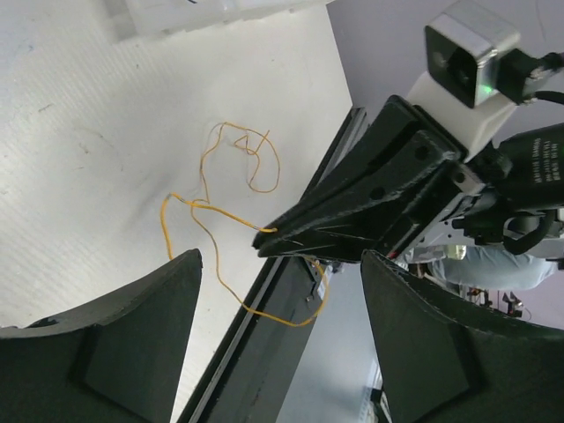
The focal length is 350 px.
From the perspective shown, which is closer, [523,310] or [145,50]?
[145,50]

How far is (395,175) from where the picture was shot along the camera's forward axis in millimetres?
202

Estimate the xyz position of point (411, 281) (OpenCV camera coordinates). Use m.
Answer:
(0.038, 0.019, 0.103)

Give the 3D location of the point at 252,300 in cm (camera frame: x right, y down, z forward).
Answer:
(-3.8, 10.2, 42.0)

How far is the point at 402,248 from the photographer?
238 millimetres

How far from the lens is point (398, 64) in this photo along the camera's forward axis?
655mm

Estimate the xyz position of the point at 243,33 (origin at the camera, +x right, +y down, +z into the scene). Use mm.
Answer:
(-47, -211, 396)

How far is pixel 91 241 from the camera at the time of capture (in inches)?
9.82

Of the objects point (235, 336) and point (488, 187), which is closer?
point (488, 187)

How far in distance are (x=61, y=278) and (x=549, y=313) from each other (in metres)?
4.247

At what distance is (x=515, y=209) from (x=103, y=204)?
0.303 metres

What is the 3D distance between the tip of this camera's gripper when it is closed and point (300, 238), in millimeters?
72

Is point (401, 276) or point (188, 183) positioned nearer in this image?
point (401, 276)

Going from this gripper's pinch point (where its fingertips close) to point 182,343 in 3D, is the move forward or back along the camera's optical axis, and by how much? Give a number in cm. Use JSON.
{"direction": "back", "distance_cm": 2.7}

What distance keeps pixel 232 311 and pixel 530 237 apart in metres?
0.293

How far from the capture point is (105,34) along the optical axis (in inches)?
10.07

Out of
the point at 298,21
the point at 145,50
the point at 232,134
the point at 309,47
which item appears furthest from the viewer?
the point at 309,47

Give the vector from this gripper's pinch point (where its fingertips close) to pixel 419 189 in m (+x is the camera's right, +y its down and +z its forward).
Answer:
(0.083, -0.033, 0.058)

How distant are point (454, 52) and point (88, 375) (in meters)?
0.204

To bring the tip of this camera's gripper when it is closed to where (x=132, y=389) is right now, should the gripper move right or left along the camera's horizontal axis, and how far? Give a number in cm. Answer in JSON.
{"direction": "left", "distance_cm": 3.5}

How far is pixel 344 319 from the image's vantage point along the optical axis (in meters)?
0.657

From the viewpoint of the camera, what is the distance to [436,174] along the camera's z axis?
19.9 centimetres

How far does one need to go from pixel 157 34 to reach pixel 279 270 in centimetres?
30.6

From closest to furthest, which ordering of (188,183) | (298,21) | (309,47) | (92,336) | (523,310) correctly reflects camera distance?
(92,336) → (188,183) → (298,21) → (309,47) → (523,310)

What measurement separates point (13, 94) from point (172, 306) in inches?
7.51

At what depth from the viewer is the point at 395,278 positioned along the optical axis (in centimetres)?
10.7

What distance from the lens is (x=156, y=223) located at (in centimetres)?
29.8
